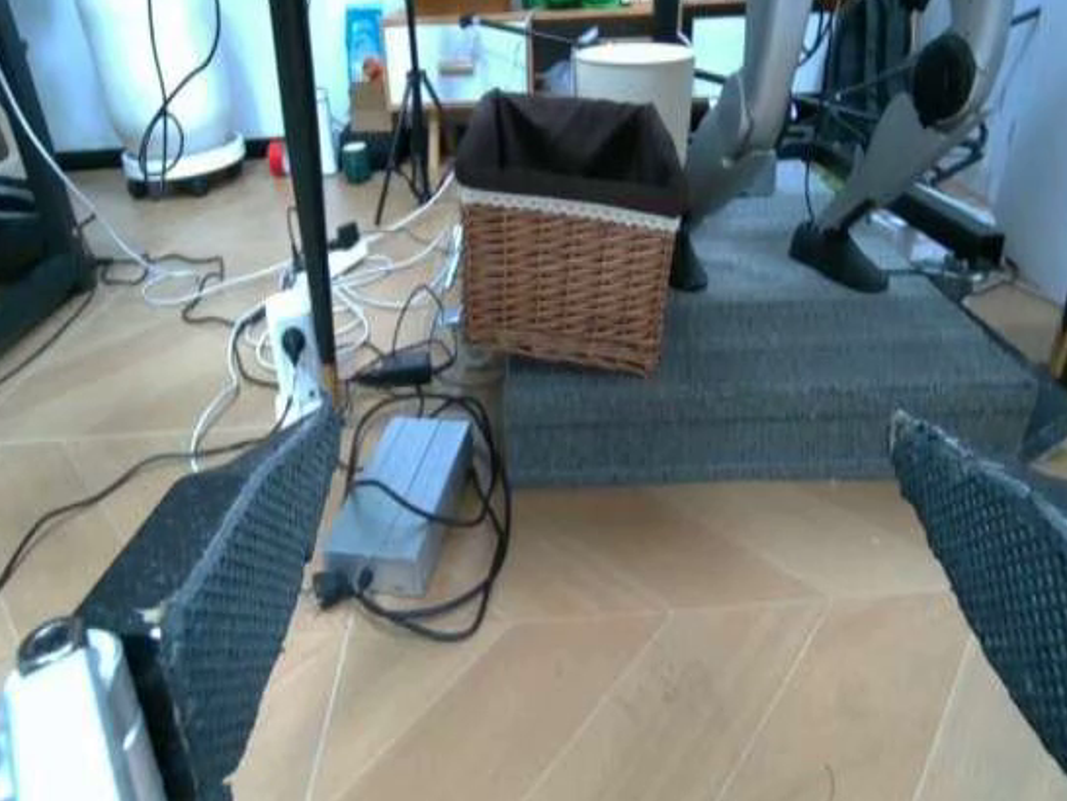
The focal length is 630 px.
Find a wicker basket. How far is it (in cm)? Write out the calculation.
Pixel: (565, 278)
Edge pixels: (466, 267), (665, 296)
Apparent size = √((665 − 466)² + (296 − 267)²) = 201 px
Actual size ≈ 28.6 cm
Distance from the camera = focal length × actual size / apparent size = 630 × 28.6 / 201 = 89.6 cm
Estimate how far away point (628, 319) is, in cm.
91.6
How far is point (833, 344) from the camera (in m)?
0.999
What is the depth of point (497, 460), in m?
1.004
